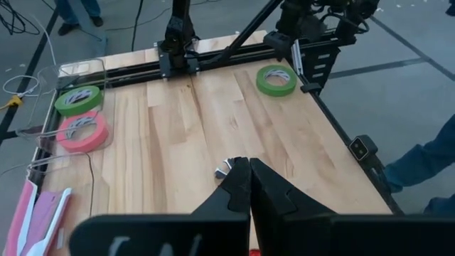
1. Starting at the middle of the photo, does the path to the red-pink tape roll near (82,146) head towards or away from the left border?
Towards
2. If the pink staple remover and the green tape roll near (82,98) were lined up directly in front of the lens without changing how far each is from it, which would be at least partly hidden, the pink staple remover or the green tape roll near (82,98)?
The green tape roll
